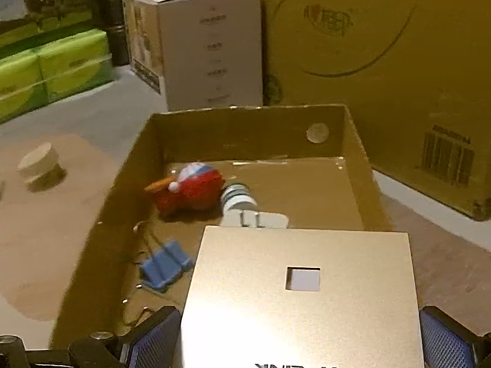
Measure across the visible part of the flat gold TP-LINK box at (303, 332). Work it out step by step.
Physical size ≈ 7.3 cm
Edges: (180, 328), (420, 336)
Size in the image = √((420 − 180)² + (336 − 328)²) = 240 px
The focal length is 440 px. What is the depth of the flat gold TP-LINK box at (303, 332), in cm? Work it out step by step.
Distance from the camera = focal length × physical size ÷ size in the image = 440 × 7.3 ÷ 240 = 13.4 cm
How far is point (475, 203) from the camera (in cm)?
39.4
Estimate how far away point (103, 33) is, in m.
0.662
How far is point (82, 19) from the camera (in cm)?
66.5
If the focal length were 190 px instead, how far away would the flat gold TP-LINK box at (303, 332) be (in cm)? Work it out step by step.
Distance from the camera = focal length × physical size ÷ size in the image = 190 × 7.3 ÷ 240 = 5.8 cm
